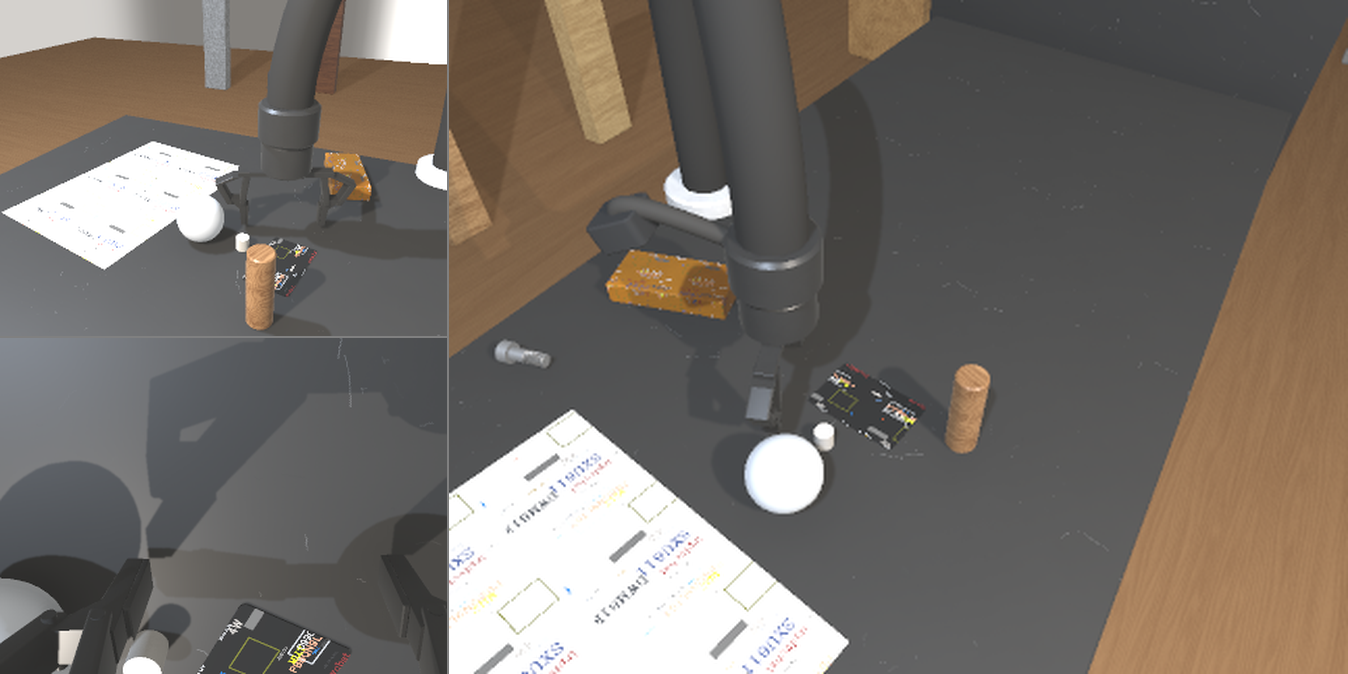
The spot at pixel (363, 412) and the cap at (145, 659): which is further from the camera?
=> cap at (145, 659)
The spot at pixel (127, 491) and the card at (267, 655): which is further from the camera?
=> card at (267, 655)
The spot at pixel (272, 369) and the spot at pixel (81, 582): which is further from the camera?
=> spot at pixel (81, 582)
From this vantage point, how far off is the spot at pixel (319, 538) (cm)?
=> 16.9
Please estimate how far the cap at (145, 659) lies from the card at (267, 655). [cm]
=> 5.2
